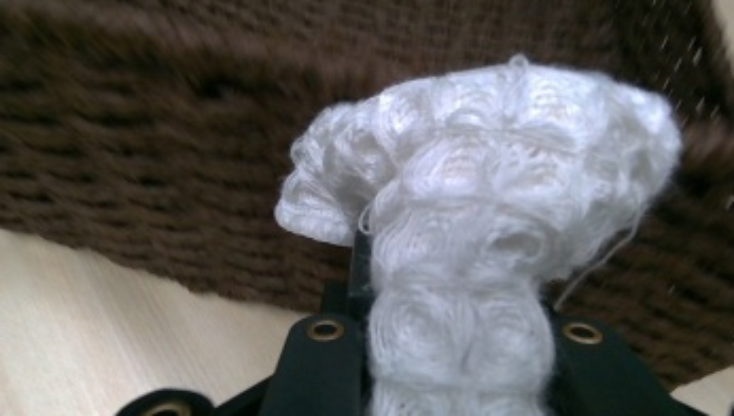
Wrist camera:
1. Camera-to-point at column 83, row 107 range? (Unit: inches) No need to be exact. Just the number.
4
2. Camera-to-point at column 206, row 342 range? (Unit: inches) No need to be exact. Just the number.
7
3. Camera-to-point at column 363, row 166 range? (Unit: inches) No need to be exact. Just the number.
3
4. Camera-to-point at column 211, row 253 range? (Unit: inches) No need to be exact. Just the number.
6
